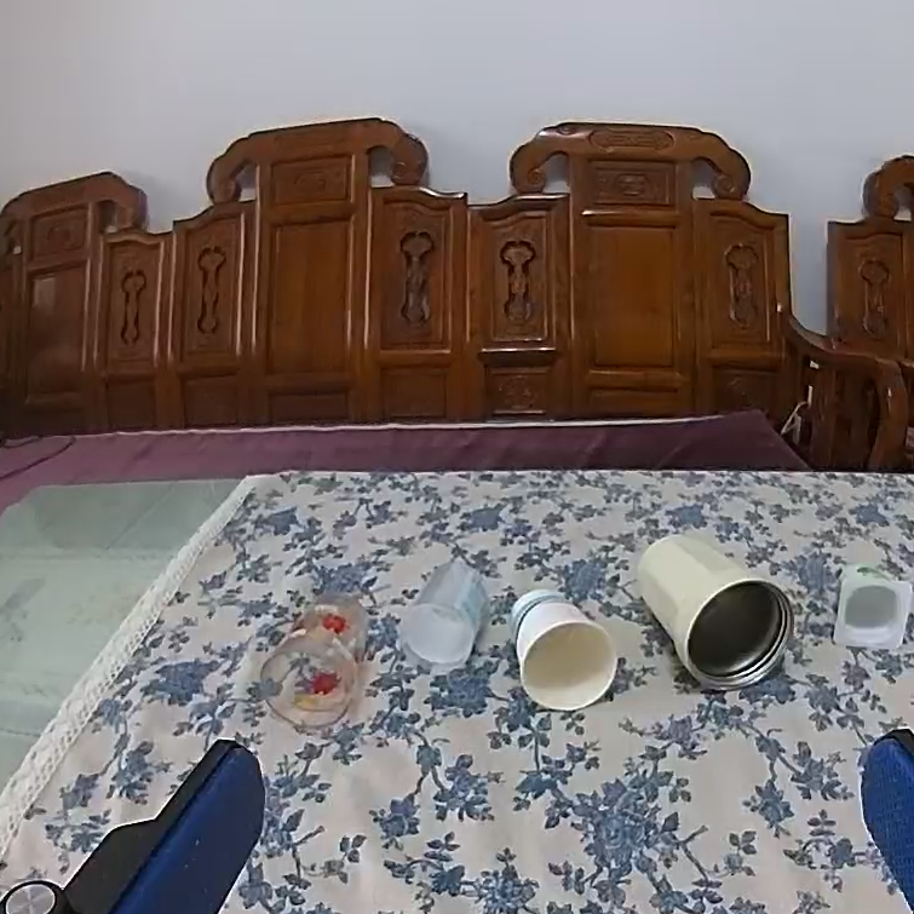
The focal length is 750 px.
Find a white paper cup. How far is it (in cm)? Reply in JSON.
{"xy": [568, 662], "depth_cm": 52.3}
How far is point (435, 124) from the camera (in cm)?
145.8
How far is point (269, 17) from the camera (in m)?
1.33
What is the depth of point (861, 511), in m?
0.86
